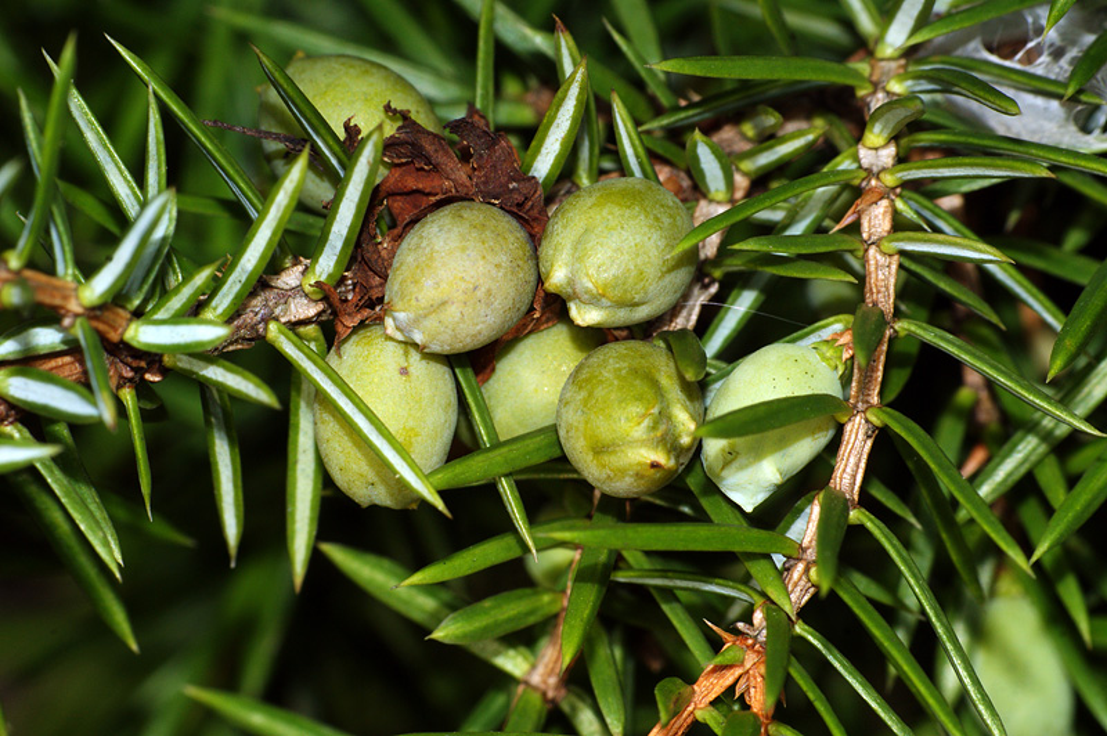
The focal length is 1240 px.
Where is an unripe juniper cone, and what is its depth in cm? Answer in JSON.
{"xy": [396, 406], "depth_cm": 5.3}
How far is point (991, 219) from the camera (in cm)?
7.4
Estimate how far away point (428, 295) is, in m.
0.050
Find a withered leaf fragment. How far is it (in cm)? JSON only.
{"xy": [433, 191], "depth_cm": 5.6}
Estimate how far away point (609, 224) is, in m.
0.052
